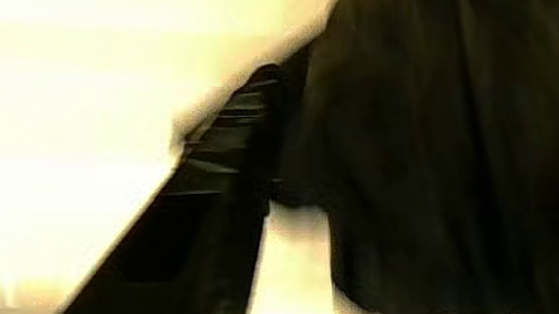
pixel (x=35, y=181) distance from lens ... 24.6 centimetres
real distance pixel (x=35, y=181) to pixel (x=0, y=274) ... 3.3 centimetres
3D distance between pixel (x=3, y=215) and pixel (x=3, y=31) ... 6.6 centimetres
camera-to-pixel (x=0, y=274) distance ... 24.2 centimetres
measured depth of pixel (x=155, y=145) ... 24.2 centimetres
